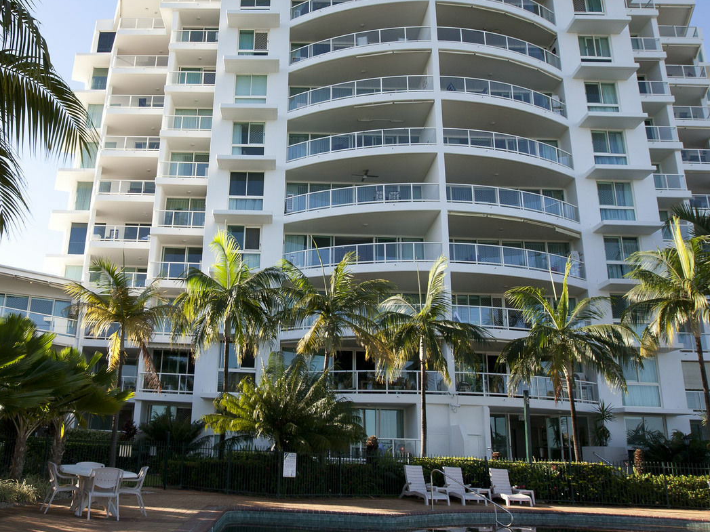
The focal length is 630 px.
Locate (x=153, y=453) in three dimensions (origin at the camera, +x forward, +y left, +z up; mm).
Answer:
(18574, 6215, -5771)

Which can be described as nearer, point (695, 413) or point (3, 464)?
point (3, 464)

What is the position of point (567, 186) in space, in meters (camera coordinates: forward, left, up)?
(31.06, -9.43, 3.62)

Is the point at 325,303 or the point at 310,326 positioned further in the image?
the point at 310,326

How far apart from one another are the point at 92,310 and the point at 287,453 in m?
8.52

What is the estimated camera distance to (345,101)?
28771mm

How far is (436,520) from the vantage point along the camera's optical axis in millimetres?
14737

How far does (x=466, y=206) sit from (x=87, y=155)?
2213 centimetres

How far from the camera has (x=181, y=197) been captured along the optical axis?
31634 mm

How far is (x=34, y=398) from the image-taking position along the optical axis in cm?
891

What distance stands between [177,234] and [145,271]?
11.4 feet

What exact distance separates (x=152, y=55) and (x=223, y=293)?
22665mm

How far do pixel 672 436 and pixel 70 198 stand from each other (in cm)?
3100

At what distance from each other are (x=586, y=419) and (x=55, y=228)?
28612 millimetres

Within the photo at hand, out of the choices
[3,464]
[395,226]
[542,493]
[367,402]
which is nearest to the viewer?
[3,464]

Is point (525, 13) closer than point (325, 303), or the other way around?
point (325, 303)

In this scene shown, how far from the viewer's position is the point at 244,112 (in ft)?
96.6

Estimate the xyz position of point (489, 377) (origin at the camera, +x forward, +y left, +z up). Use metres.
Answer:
(26.10, -5.09, -4.44)

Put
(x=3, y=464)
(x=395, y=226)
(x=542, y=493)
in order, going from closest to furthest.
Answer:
(x=3, y=464) < (x=542, y=493) < (x=395, y=226)

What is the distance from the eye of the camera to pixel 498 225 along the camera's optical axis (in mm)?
29444

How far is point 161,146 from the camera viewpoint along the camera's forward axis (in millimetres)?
31126

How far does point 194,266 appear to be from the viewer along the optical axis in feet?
88.8

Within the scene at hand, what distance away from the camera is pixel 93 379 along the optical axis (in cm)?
1262
